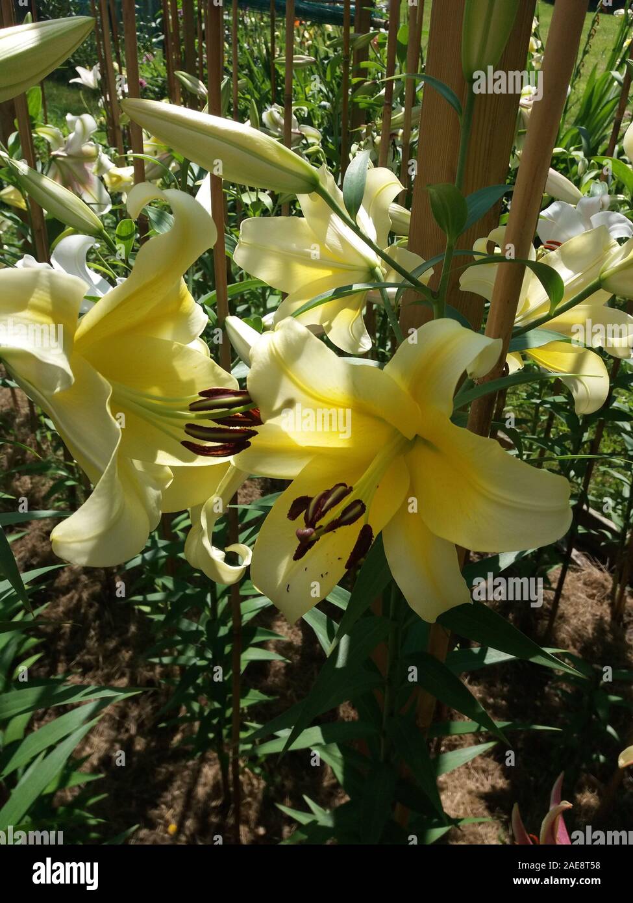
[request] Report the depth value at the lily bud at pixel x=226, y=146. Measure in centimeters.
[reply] 54.2
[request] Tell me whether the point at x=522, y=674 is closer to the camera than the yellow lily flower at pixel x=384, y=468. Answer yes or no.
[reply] No
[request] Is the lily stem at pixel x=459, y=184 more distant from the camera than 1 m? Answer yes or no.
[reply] No
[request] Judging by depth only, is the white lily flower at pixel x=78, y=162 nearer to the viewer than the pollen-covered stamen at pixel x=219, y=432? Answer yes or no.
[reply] No
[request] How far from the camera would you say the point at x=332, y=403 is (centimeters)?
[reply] 54.8
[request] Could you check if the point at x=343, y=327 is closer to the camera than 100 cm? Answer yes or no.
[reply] Yes
